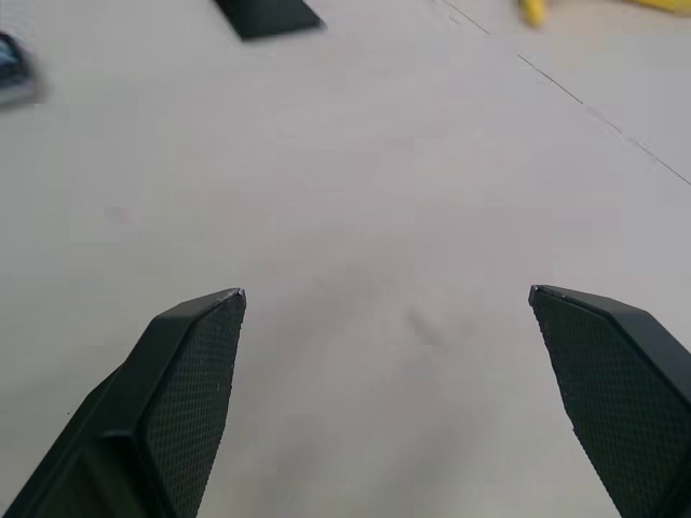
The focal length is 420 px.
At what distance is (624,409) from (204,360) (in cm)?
7.1

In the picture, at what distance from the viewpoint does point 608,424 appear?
0.073m

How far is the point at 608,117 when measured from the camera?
28.0cm

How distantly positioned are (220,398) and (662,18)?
1.583ft

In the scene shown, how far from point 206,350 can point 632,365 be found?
71 mm

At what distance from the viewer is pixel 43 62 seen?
0.224 metres

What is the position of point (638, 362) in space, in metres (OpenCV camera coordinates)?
(0.045, 0.016, 0.065)

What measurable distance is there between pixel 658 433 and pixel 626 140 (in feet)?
0.875

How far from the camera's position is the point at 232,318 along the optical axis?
0.095m

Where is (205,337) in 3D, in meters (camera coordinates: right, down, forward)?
(-0.025, 0.014, 0.076)

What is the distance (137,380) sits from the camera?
6.1cm

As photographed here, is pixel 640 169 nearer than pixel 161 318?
No

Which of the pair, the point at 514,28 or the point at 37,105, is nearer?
the point at 37,105

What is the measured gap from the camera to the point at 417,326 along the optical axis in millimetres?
159

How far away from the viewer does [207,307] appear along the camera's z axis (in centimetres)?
8.1

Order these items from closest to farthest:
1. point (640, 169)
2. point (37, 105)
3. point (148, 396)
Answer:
point (148, 396) < point (37, 105) < point (640, 169)

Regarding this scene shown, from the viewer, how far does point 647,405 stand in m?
0.063

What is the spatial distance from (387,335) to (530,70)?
0.803ft

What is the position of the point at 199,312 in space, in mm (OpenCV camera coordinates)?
(-26, 10, 76)

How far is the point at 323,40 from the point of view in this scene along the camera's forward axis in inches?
11.10

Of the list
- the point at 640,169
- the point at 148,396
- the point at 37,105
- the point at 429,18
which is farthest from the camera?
the point at 429,18
